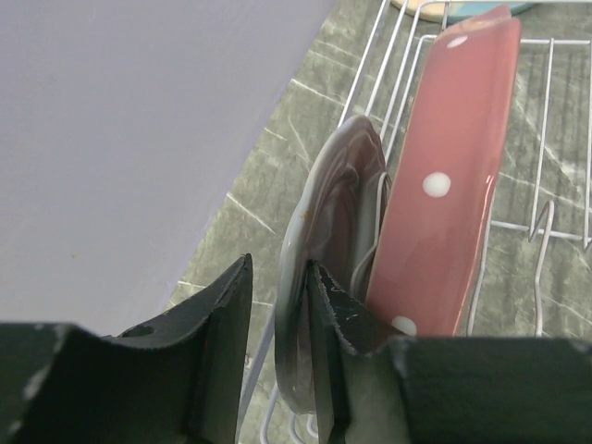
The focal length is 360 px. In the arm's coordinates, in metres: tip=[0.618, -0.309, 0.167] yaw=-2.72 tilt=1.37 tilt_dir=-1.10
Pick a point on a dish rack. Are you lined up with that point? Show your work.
Dish rack: pixel (546, 53)
Where the gripper would land if it went straight down: (332, 334)
Error right in the picture ≈ 0.213 m
Error up in the picture ≈ 0.247 m
Picture right, in the arm's axes = (cos(yaw), sin(yaw)) = (cos(-2.72), sin(-2.72)) = (-0.912, -0.409)
Picture up, in the arm's axes = (-sin(yaw), cos(yaw)) = (0.409, -0.912)
Move = error right · picture right + error up · picture up = 0.213 · (-0.912, -0.409) + 0.247 · (0.409, -0.912) = (-0.093, -0.312) m
Goal = tip + move = (0.618, -0.309) + (-0.093, -0.312) = (0.525, -0.621) m
Length of the move = √((-0.093)² + (-0.312)²) = 0.326 m
Lined up (within 0.02 m)? 0.326 ≥ 0.02, so no
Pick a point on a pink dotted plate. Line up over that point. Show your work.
Pink dotted plate: pixel (424, 267)
Where the gripper would land if it went straight down: (332, 334)
Error right in the picture ≈ 0.052 m
Error up in the picture ≈ -0.019 m (measured in the arm's xy plane; from this camera angle, the point appears above the landing spot)
Picture right, in the arm's axes = (cos(yaw), sin(yaw)) = (cos(-2.72), sin(-2.72)) = (-0.912, -0.409)
Picture up, in the arm's axes = (-sin(yaw), cos(yaw)) = (0.409, -0.912)
Move = error right · picture right + error up · picture up = 0.052 · (-0.912, -0.409) + (-0.019) · (0.409, -0.912) = (-0.055, -0.004) m
Goal = tip + move = (0.618, -0.309) + (-0.055, -0.004) = (0.563, -0.313) m
Length of the move = √((-0.055)² + (-0.004)²) = 0.055 m
Lined up before moving (within 0.02 m)? 0.055 ≥ 0.02, so no
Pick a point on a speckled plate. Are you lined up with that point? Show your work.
Speckled plate: pixel (331, 227)
Where the gripper would land if it went straight down: (332, 334)
Error right in the picture ≈ 0.018 m
Error up in the picture ≈ 0.029 m
Picture right, in the arm's axes = (cos(yaw), sin(yaw)) = (cos(-2.72), sin(-2.72)) = (-0.912, -0.409)
Picture up, in the arm's axes = (-sin(yaw), cos(yaw)) = (0.409, -0.912)
Move = error right · picture right + error up · picture up = 0.018 · (-0.912, -0.409) + 0.029 · (0.409, -0.912) = (-0.005, -0.034) m
Goal = tip + move = (0.618, -0.309) + (-0.005, -0.034) = (0.613, -0.343) m
Length of the move = √((-0.005)² + (-0.034)²) = 0.034 m
Lined up (within 0.02 m)? 0.034 ≥ 0.02, so no
